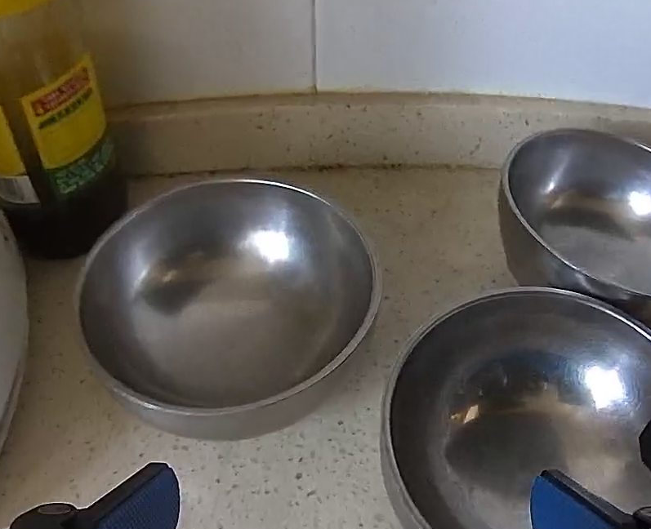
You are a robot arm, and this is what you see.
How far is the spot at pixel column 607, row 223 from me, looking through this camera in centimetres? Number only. 27.4
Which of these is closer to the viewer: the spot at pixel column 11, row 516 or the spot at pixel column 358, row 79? spot at pixel column 11, row 516
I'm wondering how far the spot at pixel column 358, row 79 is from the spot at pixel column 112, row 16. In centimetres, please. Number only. 13.8
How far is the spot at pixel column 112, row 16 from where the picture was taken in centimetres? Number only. 28.9
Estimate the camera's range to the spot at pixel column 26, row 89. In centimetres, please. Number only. 23.0
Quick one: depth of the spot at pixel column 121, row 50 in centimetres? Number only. 30.4
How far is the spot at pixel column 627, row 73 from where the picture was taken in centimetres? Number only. 31.6
